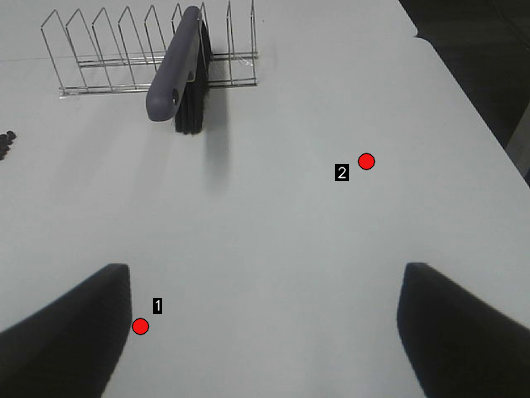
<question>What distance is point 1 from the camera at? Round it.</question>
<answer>Approx. 15 inches</answer>
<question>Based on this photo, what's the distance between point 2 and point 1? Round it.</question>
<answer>Approx. 13 inches</answer>
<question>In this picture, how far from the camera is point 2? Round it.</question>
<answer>Approx. 21 inches</answer>
